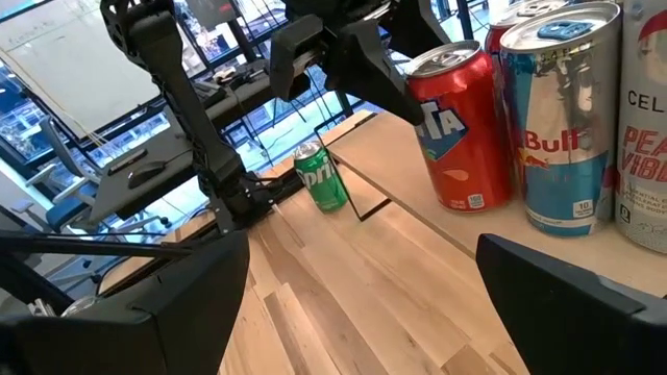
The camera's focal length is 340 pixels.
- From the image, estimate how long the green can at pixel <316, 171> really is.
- approx. 0.132m
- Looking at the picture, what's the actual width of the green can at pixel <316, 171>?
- approx. 0.060m
